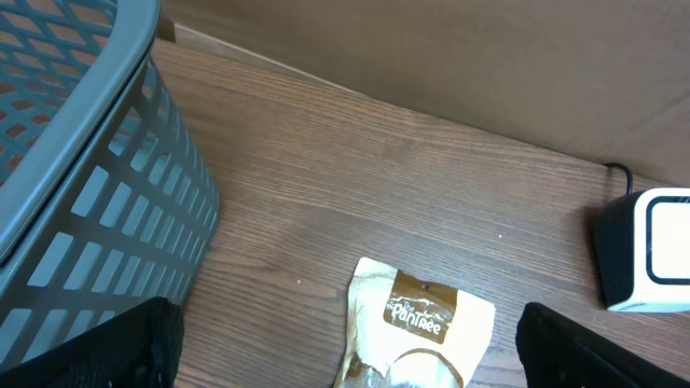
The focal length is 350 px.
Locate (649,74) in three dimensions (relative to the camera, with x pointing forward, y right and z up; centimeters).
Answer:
(32.4, 28.4, 11.2)

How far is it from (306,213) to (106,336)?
351 millimetres

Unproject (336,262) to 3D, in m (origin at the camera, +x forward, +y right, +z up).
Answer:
(0.402, -0.011, -0.077)

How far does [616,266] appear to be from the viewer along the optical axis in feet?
1.191

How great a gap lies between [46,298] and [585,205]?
514mm

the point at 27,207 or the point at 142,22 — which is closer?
the point at 27,207

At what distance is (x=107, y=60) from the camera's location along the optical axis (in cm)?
15.4

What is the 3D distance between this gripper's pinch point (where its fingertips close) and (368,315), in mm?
278

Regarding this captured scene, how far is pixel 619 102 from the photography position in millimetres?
363

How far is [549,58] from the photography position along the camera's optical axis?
35.1cm

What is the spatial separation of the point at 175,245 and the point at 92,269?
0.335 ft

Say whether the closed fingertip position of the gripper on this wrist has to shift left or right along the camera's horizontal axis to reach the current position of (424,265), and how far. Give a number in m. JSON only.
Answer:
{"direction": "right", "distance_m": 0.090}

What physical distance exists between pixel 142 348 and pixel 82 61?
1.106ft

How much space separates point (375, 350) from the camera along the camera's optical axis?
0.342m

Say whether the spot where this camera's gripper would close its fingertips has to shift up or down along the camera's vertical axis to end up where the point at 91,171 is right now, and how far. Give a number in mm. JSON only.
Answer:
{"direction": "up", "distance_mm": 44}

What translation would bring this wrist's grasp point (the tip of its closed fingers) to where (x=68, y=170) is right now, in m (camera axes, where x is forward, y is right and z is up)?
(0.047, -0.113, 0.044)

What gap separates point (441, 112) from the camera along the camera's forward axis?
1.556 feet

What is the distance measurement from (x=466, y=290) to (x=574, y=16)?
286mm

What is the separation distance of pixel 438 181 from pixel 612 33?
0.219 m

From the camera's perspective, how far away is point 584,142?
0.430 metres

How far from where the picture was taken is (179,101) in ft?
1.564

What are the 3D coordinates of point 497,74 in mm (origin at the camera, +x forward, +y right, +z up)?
(395, 171, 136)

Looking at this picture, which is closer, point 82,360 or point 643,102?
point 82,360

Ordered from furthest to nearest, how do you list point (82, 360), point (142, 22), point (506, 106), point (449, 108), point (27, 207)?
point (449, 108) → point (506, 106) → point (142, 22) → point (27, 207) → point (82, 360)

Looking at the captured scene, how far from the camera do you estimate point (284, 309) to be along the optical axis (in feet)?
1.252

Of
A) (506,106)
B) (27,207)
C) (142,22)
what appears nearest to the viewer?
(27,207)

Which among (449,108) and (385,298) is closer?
(385,298)
